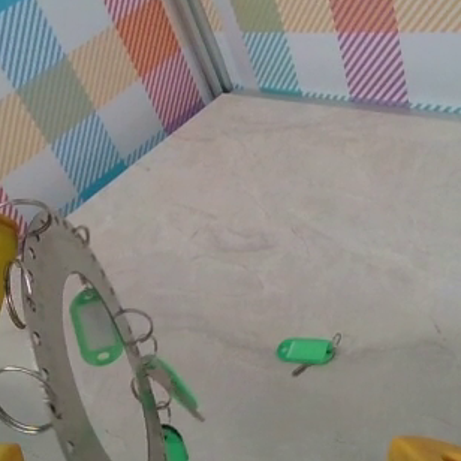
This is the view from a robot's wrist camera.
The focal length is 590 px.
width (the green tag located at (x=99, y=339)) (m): 0.014
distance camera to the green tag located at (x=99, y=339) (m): 0.211
